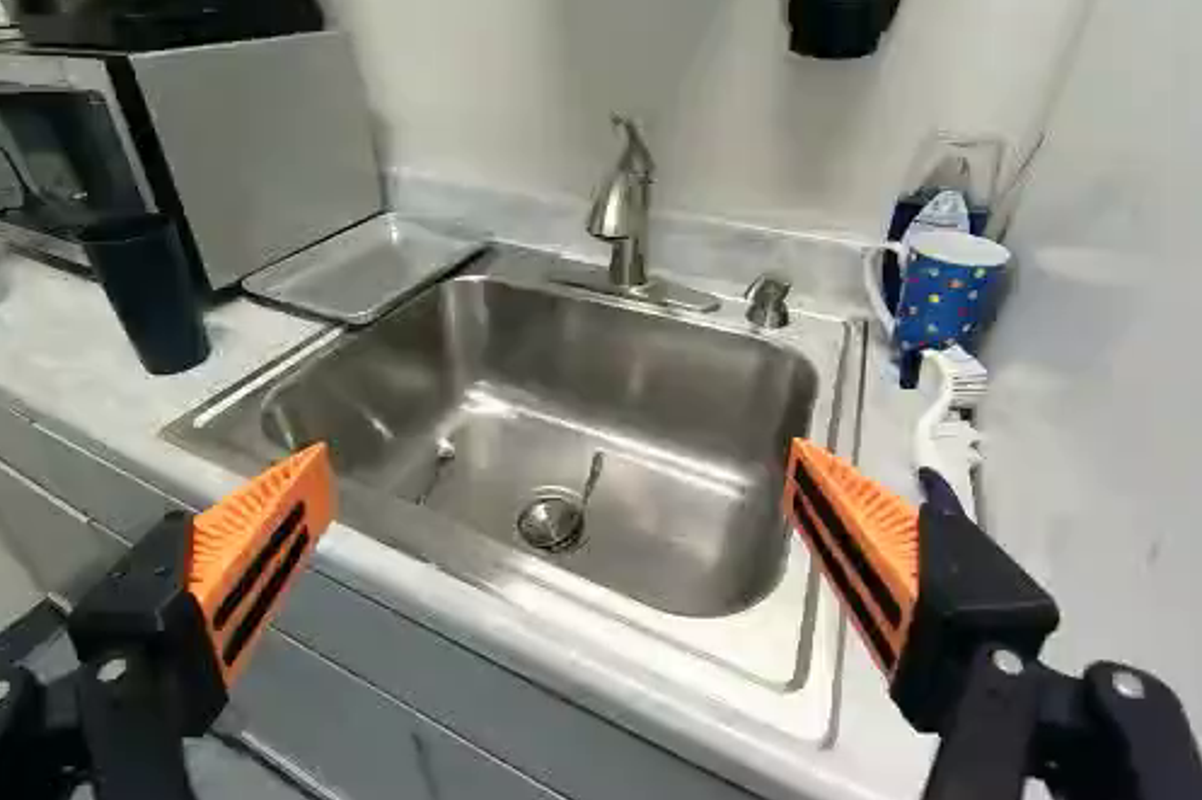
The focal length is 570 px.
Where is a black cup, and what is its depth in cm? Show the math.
Position in the image: (136, 254)
Edges: (121, 218), (186, 369)
Apparent span = √((186 − 121)² + (369 − 218)²) = 164 px
Real span ≈ 17.4 cm
Depth = focal length × real span / apparent span = 570 × 17.4 / 164 = 60.5 cm
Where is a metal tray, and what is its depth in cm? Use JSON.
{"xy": [368, 267], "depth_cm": 86.9}
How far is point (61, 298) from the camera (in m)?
0.790
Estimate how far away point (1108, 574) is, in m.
0.278
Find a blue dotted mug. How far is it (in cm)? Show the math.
Position in the image: (954, 271)
Edges: (936, 230), (941, 346)
Apparent span = √((941 − 936)² + (346 − 230)²) = 116 px
Real span ≈ 12.0 cm
Depth = focal length × real span / apparent span = 570 × 12.0 / 116 = 59.0 cm
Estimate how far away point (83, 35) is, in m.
0.636
